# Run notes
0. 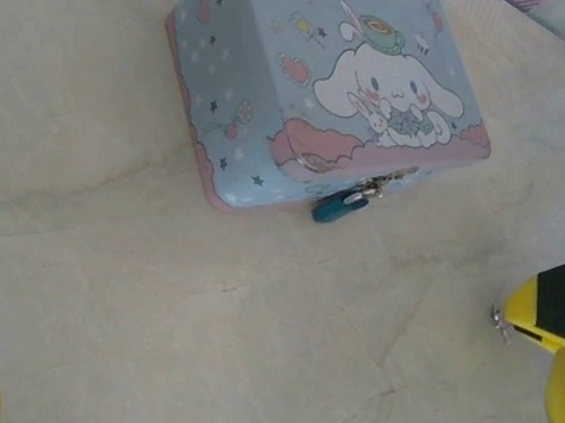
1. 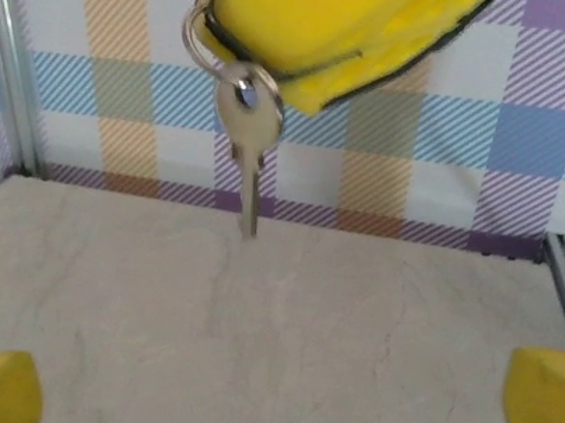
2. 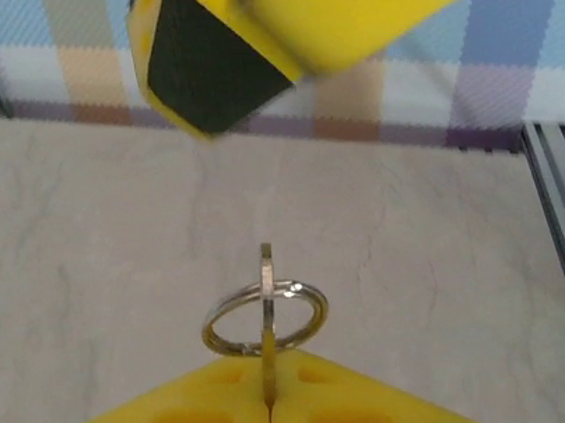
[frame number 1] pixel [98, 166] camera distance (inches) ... 32.0
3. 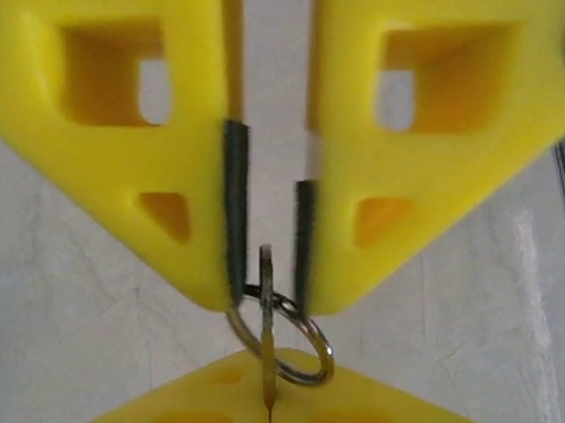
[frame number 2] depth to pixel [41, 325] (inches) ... 18.4
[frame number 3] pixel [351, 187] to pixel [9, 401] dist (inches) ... 14.4
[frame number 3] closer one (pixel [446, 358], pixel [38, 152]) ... pixel [38, 152]
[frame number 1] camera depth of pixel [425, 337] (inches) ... 21.3
